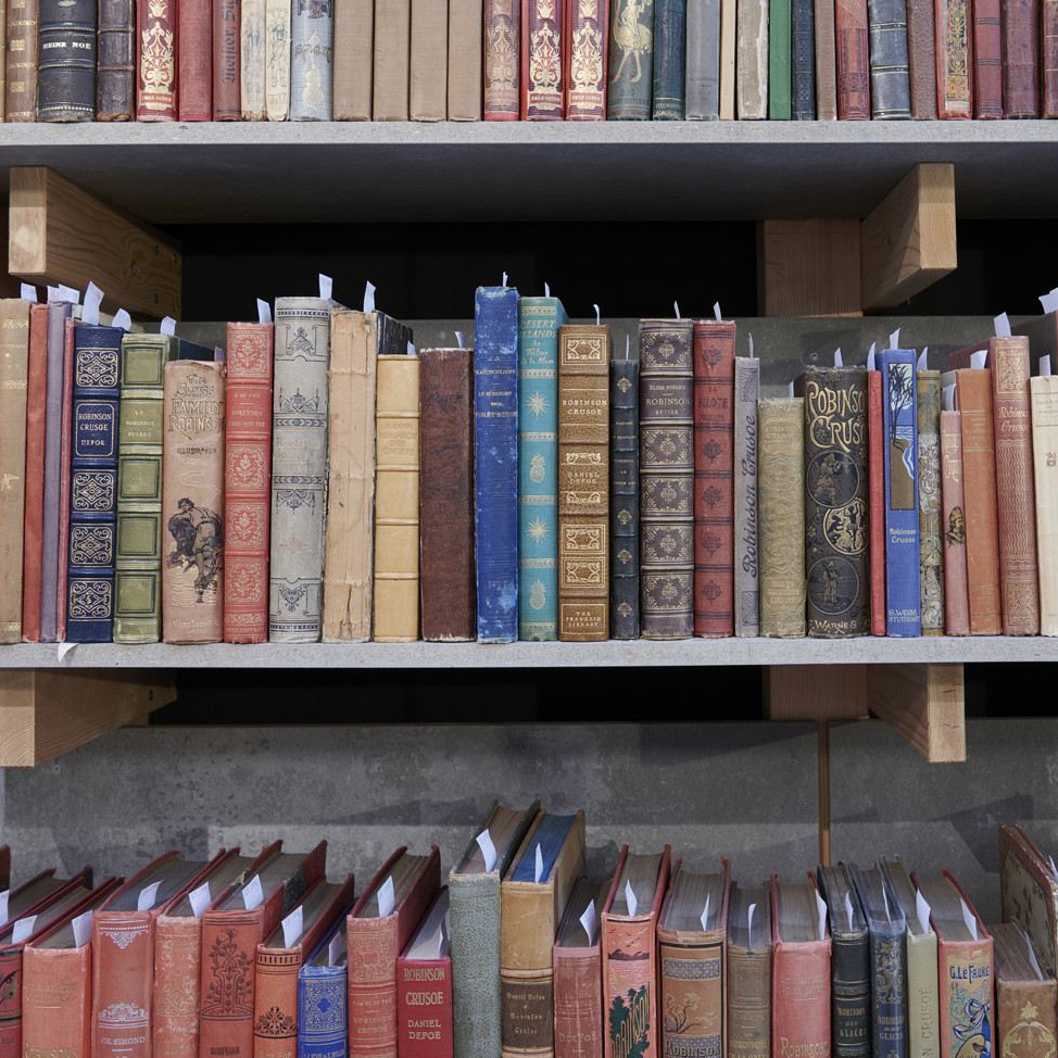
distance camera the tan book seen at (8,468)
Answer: 27.1 in.
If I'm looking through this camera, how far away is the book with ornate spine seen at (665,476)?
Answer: 27.3 in.
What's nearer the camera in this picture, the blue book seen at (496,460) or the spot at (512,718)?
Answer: The blue book seen at (496,460).
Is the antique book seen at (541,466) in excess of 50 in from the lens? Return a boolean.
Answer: False
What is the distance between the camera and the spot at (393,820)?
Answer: 35.8 in.
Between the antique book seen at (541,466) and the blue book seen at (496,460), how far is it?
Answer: 1.1 in.
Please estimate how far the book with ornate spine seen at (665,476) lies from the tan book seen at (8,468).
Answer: 15.8 in.
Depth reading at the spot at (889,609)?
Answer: 27.5 in.
